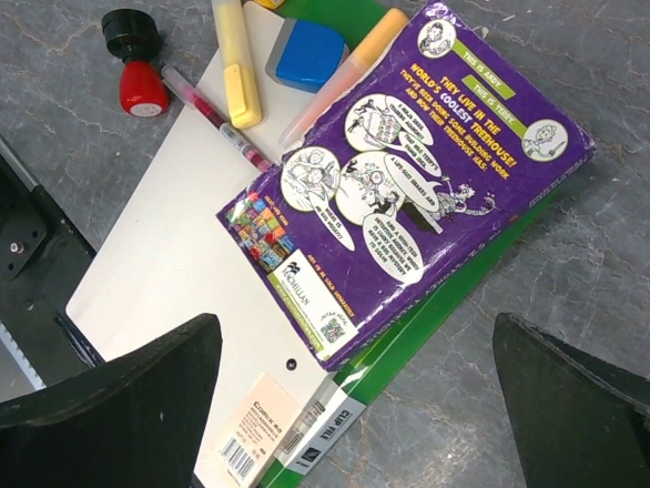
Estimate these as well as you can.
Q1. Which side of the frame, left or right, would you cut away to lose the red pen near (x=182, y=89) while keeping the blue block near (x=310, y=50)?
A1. Left

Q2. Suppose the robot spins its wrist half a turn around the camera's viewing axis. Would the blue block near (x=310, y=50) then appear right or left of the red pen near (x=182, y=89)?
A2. Left

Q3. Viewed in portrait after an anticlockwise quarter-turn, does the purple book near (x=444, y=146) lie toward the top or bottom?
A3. Top

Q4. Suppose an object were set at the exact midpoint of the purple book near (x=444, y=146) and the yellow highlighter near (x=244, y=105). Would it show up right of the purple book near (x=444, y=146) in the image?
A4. No

